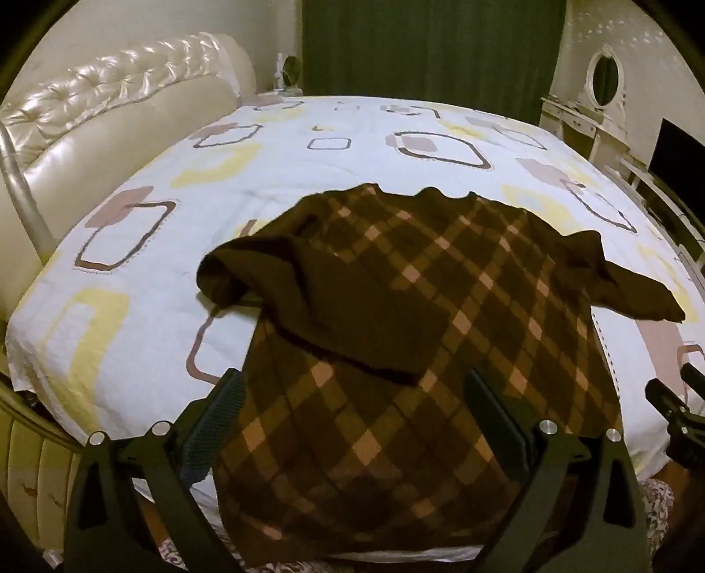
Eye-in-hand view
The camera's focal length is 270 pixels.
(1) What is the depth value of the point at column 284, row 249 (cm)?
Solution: 26.5 centimetres
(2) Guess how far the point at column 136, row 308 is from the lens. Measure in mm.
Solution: 257 millimetres
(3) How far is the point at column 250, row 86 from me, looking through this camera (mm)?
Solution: 1158 millimetres
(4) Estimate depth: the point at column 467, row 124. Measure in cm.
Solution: 84.3 centimetres
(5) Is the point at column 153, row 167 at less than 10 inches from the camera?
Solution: no
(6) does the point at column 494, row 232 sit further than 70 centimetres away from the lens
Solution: no
